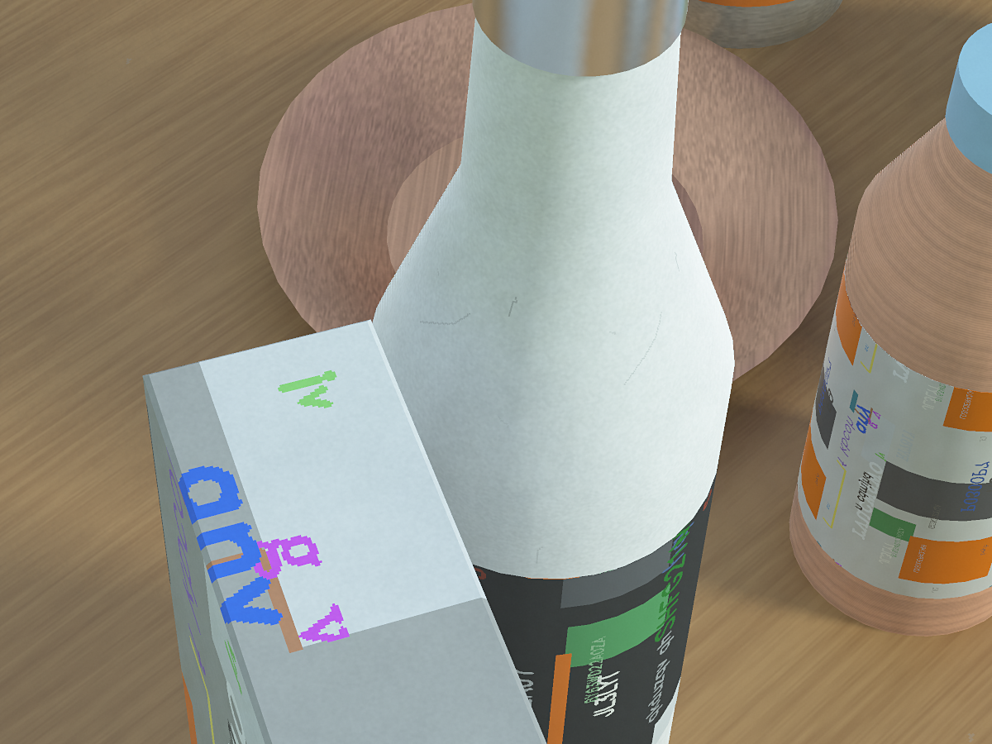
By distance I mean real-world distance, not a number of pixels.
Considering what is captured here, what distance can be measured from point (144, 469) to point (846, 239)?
0.184 m

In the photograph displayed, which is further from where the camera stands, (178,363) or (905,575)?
(178,363)

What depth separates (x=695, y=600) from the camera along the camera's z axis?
52.5cm

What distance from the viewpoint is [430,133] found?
1.982 ft

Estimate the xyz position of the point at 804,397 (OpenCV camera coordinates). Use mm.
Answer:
(73, 6, 562)

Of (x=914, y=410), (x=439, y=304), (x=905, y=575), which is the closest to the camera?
(x=439, y=304)

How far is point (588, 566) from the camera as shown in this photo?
15.28 inches

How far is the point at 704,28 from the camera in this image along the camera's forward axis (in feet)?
2.075

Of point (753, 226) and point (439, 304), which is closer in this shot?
point (439, 304)

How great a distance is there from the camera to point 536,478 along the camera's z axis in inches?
14.56

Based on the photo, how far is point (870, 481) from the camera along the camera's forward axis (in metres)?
0.488

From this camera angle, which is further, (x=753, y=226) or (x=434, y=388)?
(x=753, y=226)

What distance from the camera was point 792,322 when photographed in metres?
0.553

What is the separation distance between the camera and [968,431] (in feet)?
1.523

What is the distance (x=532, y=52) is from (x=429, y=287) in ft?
0.188

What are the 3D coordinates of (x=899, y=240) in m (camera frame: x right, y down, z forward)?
(0.076, -0.025, 0.447)

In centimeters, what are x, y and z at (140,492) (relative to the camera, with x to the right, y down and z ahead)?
(-8.1, 2.7, 53.9)

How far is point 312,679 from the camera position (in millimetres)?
314

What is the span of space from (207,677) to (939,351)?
0.162m

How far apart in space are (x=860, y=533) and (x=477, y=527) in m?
0.144

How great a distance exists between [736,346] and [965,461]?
91 millimetres

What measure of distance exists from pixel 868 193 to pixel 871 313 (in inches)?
0.95

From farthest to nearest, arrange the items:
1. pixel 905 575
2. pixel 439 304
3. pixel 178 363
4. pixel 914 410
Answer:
pixel 178 363
pixel 905 575
pixel 914 410
pixel 439 304
